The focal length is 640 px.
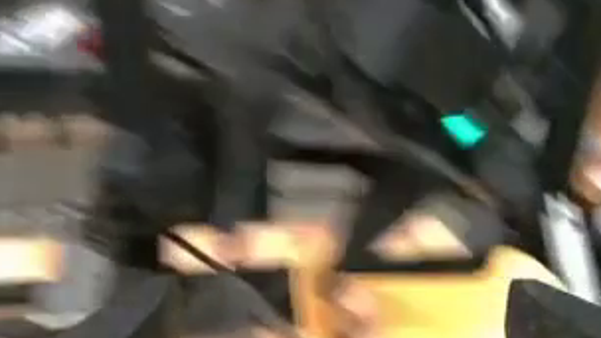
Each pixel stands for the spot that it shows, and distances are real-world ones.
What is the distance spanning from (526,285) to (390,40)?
0.19 m

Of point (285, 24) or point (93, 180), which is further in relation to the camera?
point (93, 180)

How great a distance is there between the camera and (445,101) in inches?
11.30

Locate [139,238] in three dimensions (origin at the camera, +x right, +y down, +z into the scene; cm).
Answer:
(-12.8, 5.5, 50.2)

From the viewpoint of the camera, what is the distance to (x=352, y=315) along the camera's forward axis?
487mm

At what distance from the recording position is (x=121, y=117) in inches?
18.63

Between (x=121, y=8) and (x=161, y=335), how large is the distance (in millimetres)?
396

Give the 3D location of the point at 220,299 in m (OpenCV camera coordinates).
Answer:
(-0.062, 0.101, 0.489)

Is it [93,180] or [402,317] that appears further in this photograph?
[402,317]

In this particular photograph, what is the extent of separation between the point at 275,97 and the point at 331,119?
0.03 meters

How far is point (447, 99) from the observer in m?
0.29

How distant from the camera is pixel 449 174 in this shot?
0.30 metres

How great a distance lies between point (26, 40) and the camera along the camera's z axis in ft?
2.87

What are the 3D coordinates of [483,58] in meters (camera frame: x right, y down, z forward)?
(0.079, -0.048, 0.285)

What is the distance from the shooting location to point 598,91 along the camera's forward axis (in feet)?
1.74

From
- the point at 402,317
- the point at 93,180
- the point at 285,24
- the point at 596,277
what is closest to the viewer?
the point at 285,24

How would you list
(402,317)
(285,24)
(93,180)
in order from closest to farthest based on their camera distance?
1. (285,24)
2. (93,180)
3. (402,317)

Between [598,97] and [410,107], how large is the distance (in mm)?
311

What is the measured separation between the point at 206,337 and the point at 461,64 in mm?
323

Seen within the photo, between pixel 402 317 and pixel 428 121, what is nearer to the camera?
pixel 428 121

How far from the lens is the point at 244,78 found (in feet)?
0.93

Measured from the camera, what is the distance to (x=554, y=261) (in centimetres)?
55.5

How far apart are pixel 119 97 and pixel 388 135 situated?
247 mm
